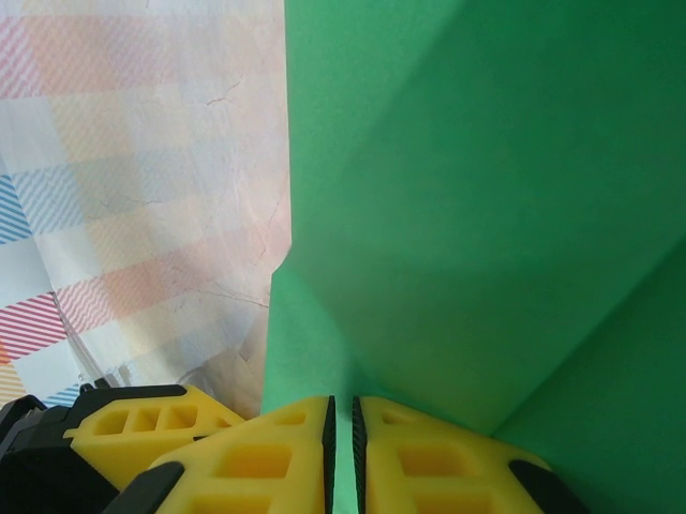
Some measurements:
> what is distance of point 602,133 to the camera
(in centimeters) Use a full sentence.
The camera sees point 602,133 at a depth of 4.3 cm.
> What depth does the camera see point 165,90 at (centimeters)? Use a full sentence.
The distance between the lens and point 165,90 is 11.5 cm.
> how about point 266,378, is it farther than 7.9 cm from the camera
yes
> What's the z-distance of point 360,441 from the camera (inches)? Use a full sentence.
The depth of point 360,441 is 3.0 in.
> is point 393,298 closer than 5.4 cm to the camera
no
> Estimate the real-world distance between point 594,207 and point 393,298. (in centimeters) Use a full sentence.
The 3D distance between point 594,207 and point 393,298 comes to 3.6 cm.
